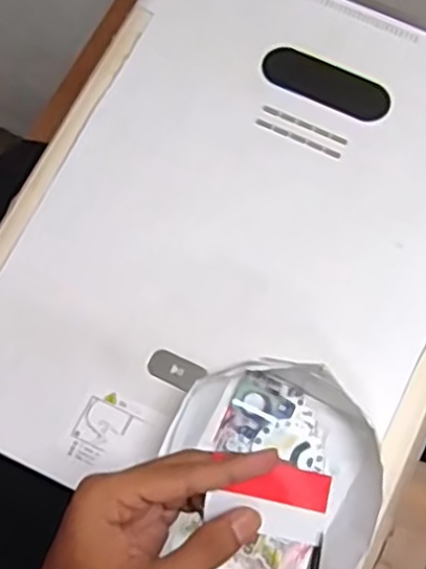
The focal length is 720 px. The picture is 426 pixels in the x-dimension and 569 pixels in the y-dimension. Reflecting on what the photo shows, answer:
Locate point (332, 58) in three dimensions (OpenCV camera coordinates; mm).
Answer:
(111, -209, 694)

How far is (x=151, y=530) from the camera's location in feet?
1.24

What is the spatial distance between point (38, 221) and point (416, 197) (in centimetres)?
33.0

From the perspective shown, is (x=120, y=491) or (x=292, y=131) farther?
(x=292, y=131)

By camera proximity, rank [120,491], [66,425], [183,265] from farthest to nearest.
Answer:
[183,265] > [66,425] > [120,491]

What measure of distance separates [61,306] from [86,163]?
13.4 cm

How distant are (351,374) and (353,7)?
36.6 centimetres

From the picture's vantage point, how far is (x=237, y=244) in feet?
2.07

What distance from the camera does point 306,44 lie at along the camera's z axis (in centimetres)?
69.9

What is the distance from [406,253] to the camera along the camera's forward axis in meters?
0.62

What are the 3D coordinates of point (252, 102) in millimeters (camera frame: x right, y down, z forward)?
(36, -165, 679)

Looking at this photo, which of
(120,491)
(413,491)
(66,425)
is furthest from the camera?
(413,491)

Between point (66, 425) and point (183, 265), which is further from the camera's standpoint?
point (183, 265)

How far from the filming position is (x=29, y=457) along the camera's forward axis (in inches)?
21.92

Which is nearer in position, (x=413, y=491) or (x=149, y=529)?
(x=149, y=529)

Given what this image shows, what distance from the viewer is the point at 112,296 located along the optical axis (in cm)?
61.0

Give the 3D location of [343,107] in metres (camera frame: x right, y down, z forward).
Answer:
(0.119, -0.160, 0.676)

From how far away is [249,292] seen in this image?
61.2cm

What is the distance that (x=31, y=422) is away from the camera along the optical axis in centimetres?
56.7

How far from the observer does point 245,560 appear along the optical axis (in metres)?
0.53

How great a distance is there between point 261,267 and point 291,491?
28.7cm

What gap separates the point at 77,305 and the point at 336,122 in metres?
0.29

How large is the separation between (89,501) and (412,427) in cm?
31.8
